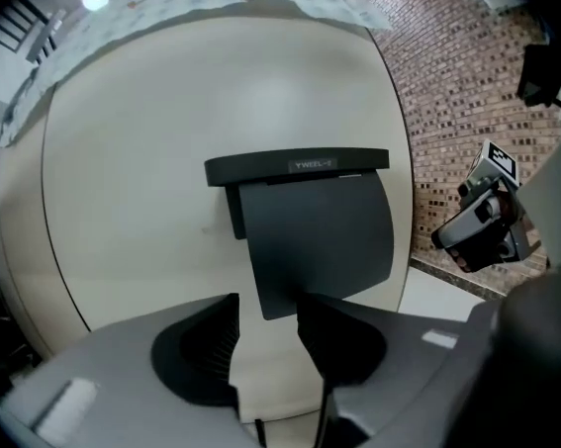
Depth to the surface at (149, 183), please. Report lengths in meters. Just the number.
0.177
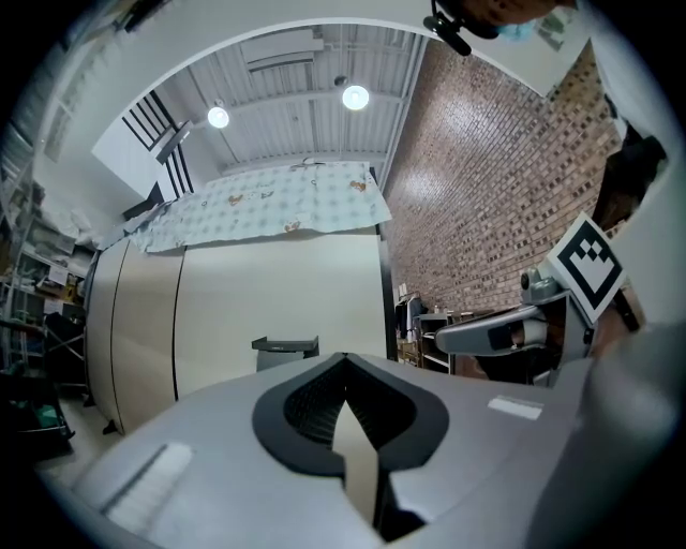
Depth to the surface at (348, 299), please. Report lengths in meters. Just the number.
0.535
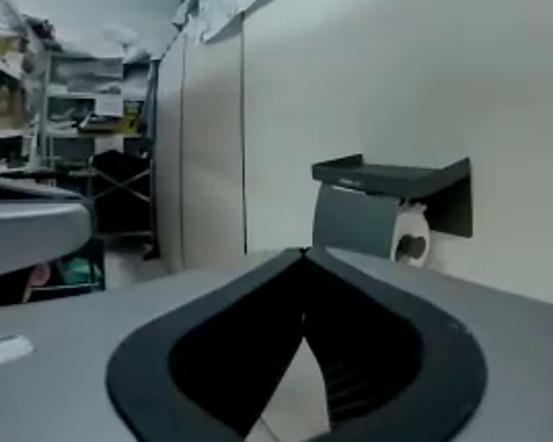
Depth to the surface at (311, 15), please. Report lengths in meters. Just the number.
0.533
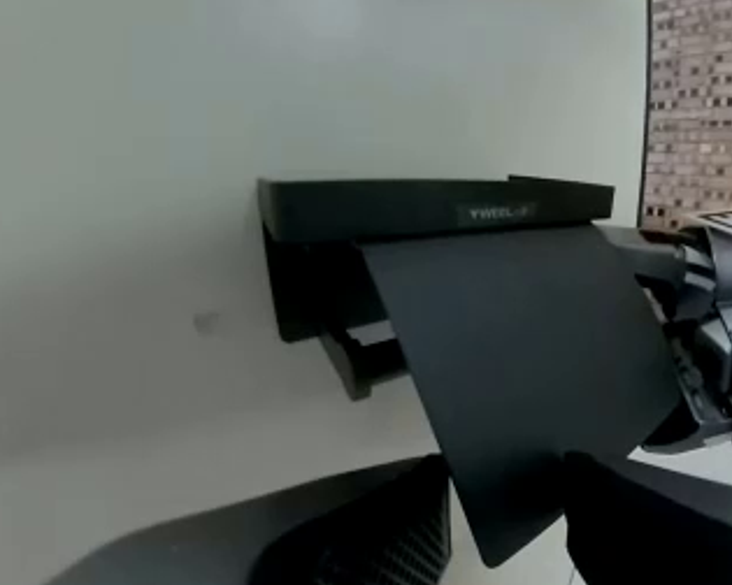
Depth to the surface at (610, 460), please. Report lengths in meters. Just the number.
0.067
